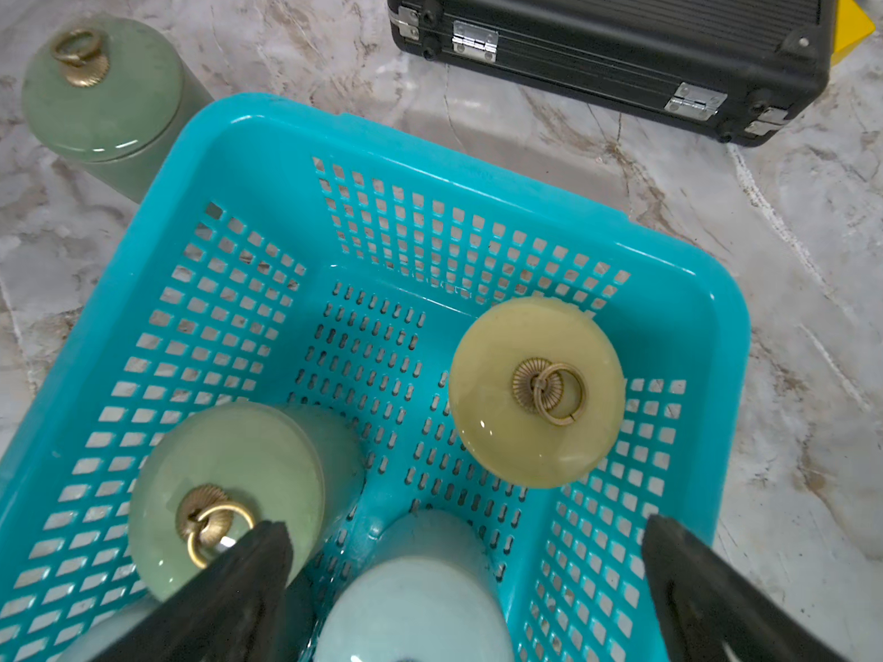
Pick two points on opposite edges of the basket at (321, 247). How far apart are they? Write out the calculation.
Real size ≈ 27.7 cm
Opposite edges: (48, 378), (742, 378)
Size in pixels = 742 − 48 = 694 px
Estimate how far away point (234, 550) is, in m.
0.081
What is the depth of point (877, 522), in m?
0.247
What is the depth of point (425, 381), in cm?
25.4
